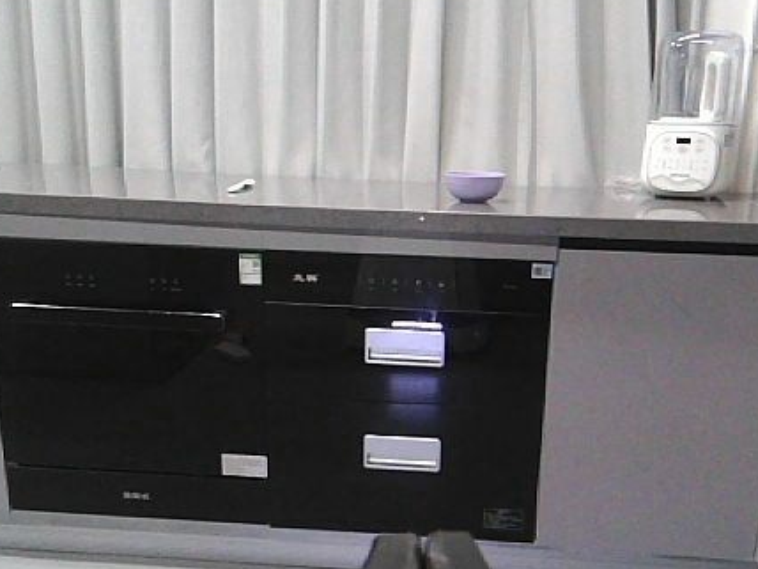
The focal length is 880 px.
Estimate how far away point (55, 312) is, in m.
1.809
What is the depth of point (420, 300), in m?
1.744
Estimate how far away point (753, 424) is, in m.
1.761
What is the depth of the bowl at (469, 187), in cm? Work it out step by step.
Physical span ≈ 11.3 cm
Opposite edges: (447, 187), (502, 187)
Span in pixels = 502 - 447 = 55 px
Distance from the camera = focal length × physical span / span in pixels = 880 × 11.3 / 55 = 180.8 cm
